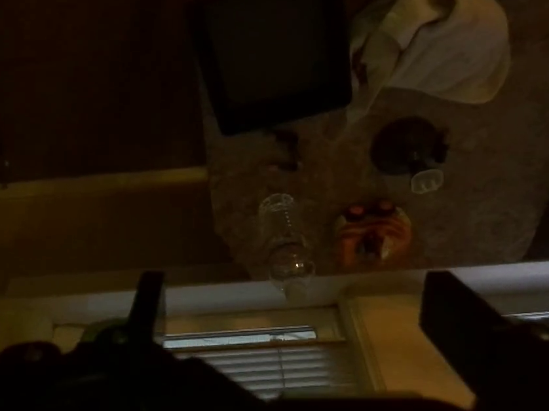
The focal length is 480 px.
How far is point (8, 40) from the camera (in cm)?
112.9
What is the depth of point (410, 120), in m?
0.668
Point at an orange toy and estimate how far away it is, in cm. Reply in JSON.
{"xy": [373, 237], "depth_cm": 72.9}
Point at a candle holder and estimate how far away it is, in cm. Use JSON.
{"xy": [403, 146], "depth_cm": 67.7}
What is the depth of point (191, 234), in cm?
111.6
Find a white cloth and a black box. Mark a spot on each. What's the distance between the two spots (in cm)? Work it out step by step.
White cloth: pixel (458, 50), depth: about 57.2 cm
Black box: pixel (272, 53), depth: about 60.5 cm
Offset across the image: about 21.6 cm
Depth offset = 60.5 - 57.2 = 3.3 cm
Total distance = sqrt(offset across the image^2 + depth offset^2) = sqrt(21.6^2 + 3.3^2) = 21.9 cm
